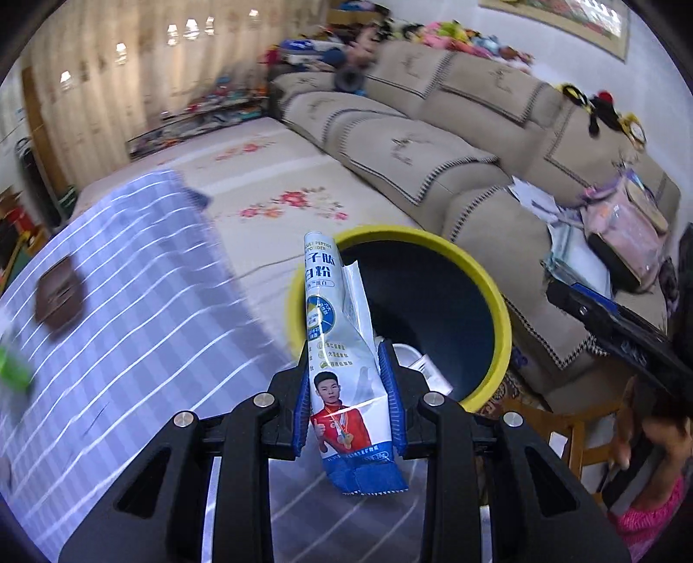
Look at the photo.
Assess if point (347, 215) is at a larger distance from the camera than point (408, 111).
no

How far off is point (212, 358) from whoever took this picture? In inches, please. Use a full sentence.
The depth of point (212, 358) is 6.2 in.

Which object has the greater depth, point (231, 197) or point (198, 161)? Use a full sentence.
For point (231, 197) versus point (198, 161), the deeper object is point (198, 161).

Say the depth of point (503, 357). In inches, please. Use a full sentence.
Along the camera's viewing axis, point (503, 357) is 8.8 in out.

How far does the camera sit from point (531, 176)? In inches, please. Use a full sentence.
Relative to the camera, point (531, 176) sits at a depth of 37.4 in.

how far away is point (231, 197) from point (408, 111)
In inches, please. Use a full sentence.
As the crow flies, point (408, 111) to point (231, 197) is 47.2 in.

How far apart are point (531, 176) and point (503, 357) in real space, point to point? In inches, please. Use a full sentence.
The distance from point (531, 176) to point (503, 357) is 46.5 in.

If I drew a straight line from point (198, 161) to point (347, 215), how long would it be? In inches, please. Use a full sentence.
The distance of point (198, 161) from point (347, 215) is about 43.4 in.

